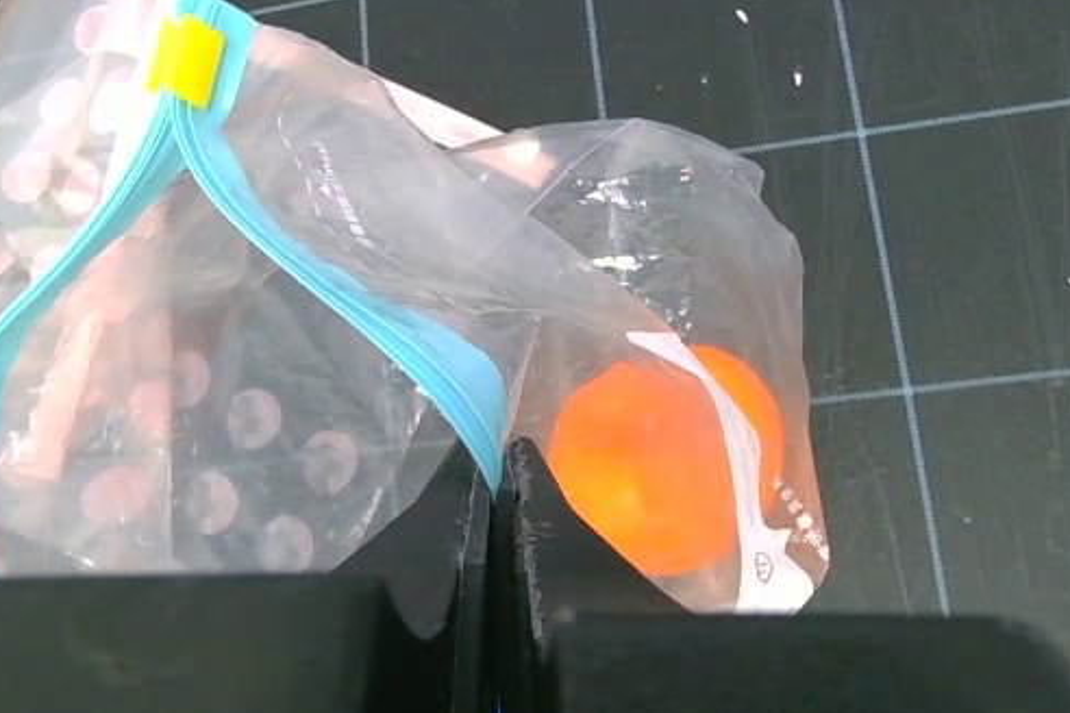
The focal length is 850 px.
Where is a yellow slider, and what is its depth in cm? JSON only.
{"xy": [183, 57], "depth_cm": 14.2}
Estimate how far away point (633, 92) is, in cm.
36.6
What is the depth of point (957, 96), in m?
0.345
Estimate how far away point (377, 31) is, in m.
0.391
